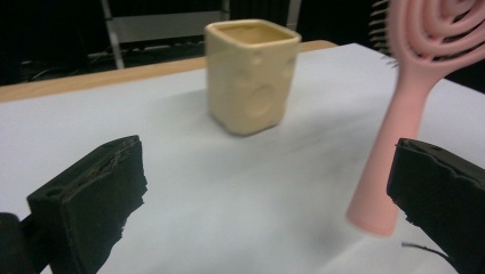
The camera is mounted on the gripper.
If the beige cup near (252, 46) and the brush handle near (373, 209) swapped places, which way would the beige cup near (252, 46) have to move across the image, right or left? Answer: right
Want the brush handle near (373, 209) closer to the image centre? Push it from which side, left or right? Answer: right
